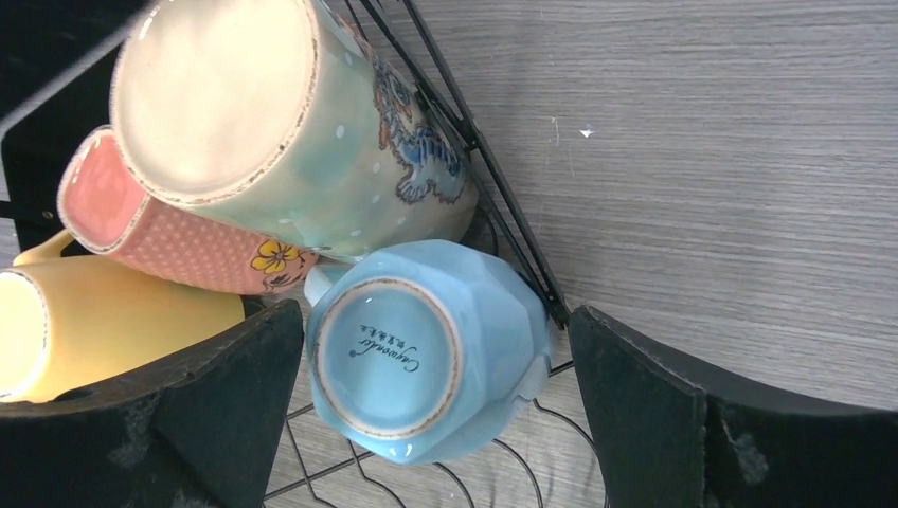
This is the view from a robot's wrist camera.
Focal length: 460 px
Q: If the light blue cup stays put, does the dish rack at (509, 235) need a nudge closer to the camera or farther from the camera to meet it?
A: Closer.
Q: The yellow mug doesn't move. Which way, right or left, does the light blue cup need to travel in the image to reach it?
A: Left.
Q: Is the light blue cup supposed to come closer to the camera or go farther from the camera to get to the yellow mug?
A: Farther.
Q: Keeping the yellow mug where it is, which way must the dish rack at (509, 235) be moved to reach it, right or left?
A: Left.
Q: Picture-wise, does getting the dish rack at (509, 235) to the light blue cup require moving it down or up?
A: Down.
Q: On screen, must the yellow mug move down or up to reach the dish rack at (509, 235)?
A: Up.
